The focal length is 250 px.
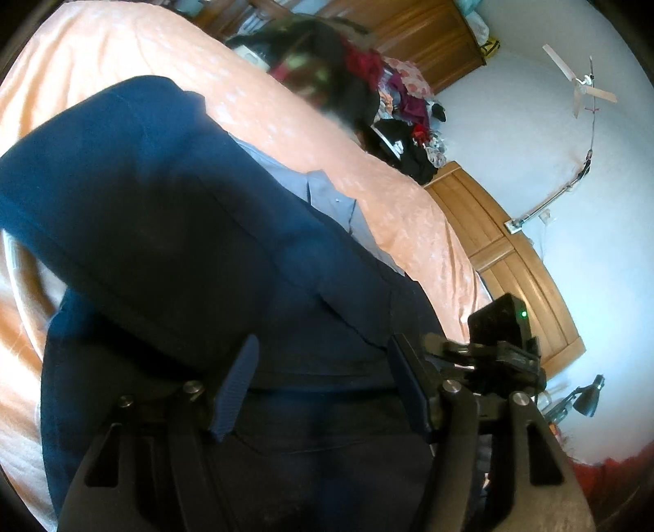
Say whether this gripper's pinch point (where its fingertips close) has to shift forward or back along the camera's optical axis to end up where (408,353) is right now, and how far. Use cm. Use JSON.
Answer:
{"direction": "back", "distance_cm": 3.4}

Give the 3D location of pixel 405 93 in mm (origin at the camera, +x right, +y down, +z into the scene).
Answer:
(553, -1227, 1359)

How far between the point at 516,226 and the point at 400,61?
1432mm

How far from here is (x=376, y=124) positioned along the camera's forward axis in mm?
1327

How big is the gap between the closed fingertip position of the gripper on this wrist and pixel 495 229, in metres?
1.428

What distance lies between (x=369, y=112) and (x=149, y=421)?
1634 millimetres

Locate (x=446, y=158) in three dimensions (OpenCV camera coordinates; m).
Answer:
(0.861, -0.799, 1.503)

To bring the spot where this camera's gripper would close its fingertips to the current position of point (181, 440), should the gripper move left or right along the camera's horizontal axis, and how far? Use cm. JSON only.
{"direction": "left", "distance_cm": 3.7}

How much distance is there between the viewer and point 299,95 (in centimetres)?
128.7

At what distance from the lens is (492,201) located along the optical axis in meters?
1.226

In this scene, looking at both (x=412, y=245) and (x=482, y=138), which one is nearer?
(x=412, y=245)

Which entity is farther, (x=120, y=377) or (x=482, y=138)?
(x=482, y=138)

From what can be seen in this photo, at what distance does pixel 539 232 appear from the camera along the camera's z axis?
3.286 ft

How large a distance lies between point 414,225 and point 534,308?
0.802 meters

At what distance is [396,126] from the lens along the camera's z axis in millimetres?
1385

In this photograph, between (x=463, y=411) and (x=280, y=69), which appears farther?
(x=280, y=69)

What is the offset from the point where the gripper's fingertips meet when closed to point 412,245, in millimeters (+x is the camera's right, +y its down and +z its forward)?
(244, -108, 545)

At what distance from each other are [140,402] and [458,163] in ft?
6.131

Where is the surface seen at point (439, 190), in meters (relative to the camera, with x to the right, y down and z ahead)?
(0.736, -0.521, 1.452)

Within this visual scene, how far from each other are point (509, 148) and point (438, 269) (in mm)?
1284

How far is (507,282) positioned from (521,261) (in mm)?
152

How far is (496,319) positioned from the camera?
0.651 ft

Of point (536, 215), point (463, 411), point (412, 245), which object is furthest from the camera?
point (536, 215)

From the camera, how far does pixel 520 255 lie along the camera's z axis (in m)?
1.037

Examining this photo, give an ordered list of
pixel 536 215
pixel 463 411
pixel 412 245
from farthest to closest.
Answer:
pixel 536 215 → pixel 412 245 → pixel 463 411

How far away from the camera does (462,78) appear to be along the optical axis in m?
1.587

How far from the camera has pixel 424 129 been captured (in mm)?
1479
